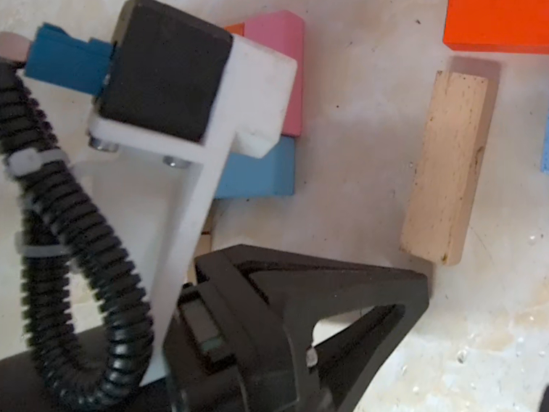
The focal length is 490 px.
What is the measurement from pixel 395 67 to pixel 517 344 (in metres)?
0.129

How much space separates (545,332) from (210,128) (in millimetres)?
144

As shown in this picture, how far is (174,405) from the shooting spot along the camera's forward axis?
146mm

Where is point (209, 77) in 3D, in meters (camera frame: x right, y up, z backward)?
(-0.016, 0.033, -0.141)

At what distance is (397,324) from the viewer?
199 mm

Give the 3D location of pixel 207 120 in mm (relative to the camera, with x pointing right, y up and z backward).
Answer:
(-17, 22, -143)

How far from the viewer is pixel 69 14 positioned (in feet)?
1.339

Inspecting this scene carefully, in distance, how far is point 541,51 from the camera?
0.176m

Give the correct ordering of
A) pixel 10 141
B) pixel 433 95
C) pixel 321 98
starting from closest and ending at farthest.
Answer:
pixel 10 141 < pixel 433 95 < pixel 321 98

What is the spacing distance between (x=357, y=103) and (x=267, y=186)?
6.0cm

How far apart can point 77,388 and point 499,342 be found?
14.4 cm

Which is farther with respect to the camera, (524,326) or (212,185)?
(524,326)

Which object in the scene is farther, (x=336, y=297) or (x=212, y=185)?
(x=336, y=297)

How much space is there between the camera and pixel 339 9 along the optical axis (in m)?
0.249

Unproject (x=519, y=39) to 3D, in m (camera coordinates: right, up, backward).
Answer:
(0.097, 0.062, -0.174)

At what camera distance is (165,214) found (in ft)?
0.493

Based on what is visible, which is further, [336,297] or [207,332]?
[336,297]

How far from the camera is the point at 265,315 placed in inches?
5.89

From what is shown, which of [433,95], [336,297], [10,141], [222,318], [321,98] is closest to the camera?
[10,141]

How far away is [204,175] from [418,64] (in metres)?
0.124

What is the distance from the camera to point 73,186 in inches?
5.24

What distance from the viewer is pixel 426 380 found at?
21.3 cm

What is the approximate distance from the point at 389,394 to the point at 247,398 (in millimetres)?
112
